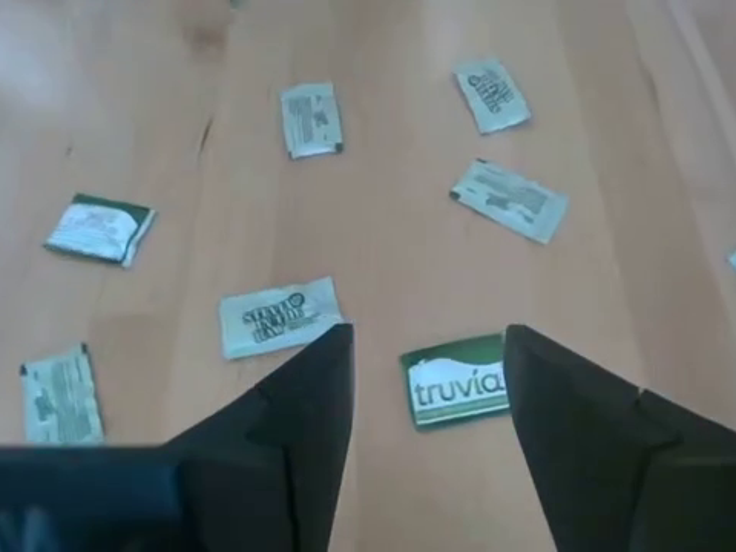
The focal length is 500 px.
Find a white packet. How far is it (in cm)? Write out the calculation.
Position in the image: (276, 319)
Opposite edges: (220, 330), (338, 306)
Apparent span = √((338 - 220)² + (330 - 306)²) = 120 px
Actual span ≈ 6.2 cm
Depth = focal length · actual span / apparent span = 500 · 6.2 / 120 = 25.8 cm
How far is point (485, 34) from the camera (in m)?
0.351
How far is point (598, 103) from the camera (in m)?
0.318
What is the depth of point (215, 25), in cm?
36.8
